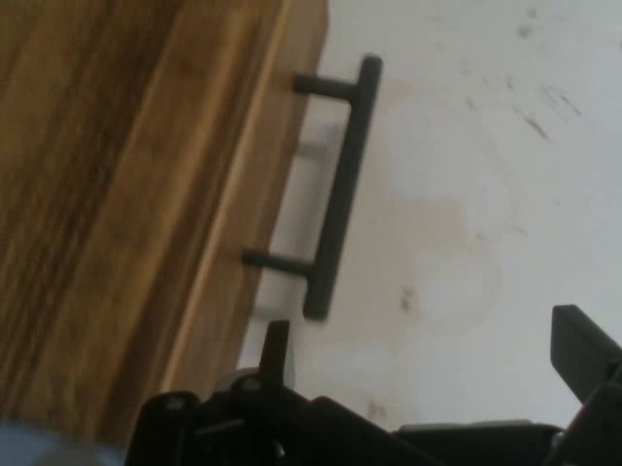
Q: In this image, which is closer: point column 77, row 114 or the handle at column 339, row 189?
A: Point column 77, row 114
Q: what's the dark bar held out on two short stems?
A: a handle
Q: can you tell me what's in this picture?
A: a brown wooden piece with a dark bar handle sits over a scuffed white surface, with black gripper parts along the bottom edge.
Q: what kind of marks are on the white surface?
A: dark scuffs and faint brownish stains
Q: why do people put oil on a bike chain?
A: it cuts down friction and helps keep rust away.
Q: how much farther is point column 398, row 116 compared to point column 356, row 397
A: Approximately 8.1 cm
